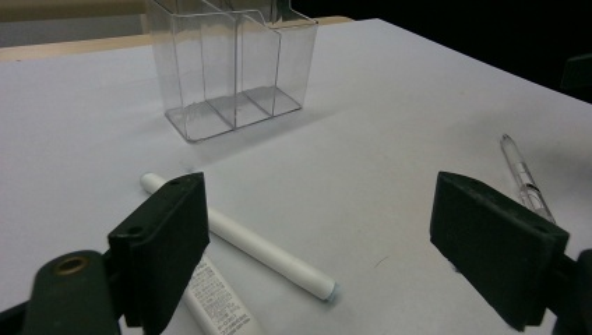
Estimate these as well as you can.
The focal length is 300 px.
line length the shorter white printed tube @ x=217, y=299 to the long white cylindrical marker @ x=245, y=242 (cm) ... 4.5
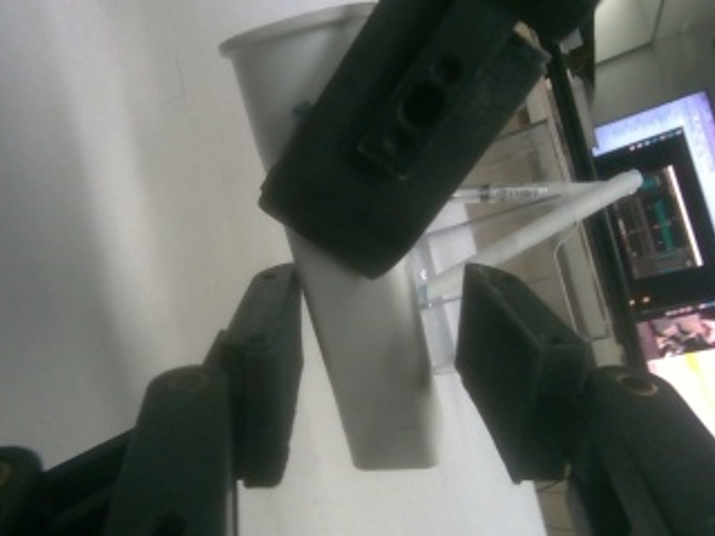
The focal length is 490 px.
line length the lit monitor @ x=684, y=202 to the tube @ x=367, y=369 (cm) ... 195.2
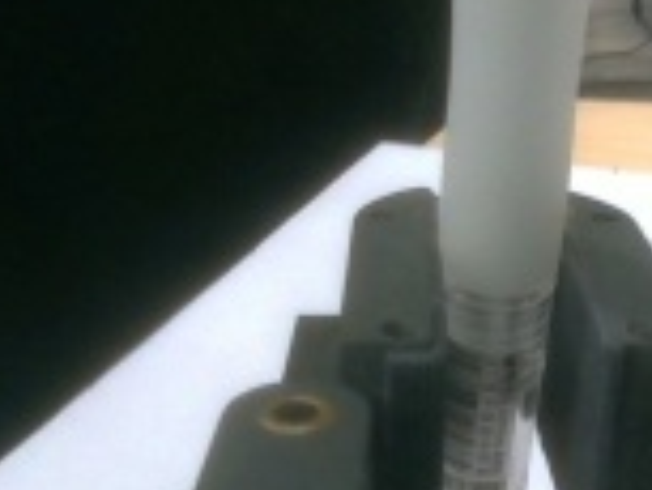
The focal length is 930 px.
line length the spot at pixel x=632, y=466 to the pen @ x=517, y=74 (cm) ... 3.4
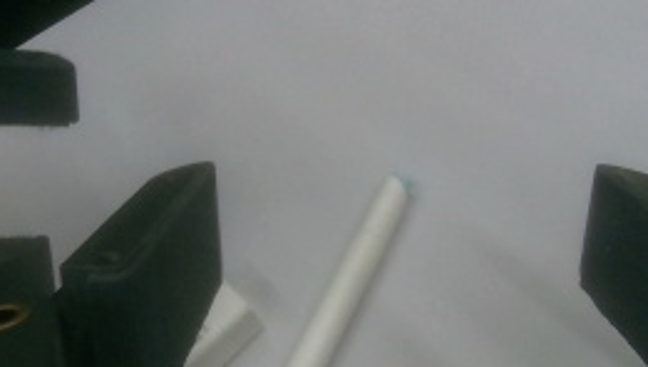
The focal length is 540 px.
line length the stick @ x=336, y=318 to the eraser @ x=212, y=345 (cm) ... 4.3
